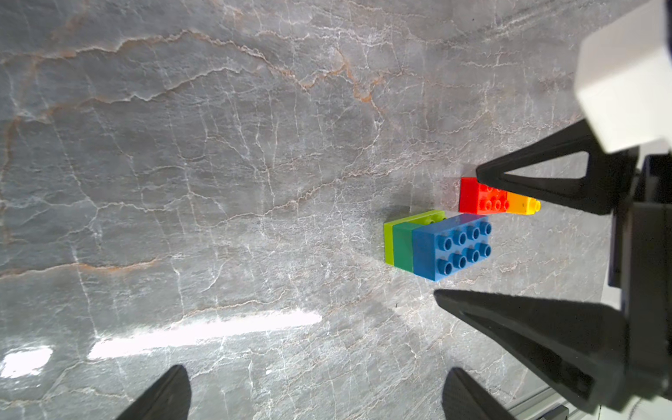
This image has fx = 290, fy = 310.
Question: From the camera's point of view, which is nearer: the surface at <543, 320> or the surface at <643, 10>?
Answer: surface at <643, 10>

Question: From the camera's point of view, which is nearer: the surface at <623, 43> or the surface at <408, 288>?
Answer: surface at <623, 43>

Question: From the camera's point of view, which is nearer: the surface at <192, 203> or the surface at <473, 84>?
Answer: surface at <192, 203>

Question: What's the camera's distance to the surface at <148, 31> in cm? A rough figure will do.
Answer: 13

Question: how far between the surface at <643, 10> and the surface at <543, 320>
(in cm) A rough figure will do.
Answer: 10

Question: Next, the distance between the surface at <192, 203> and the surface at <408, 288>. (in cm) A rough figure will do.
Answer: 19

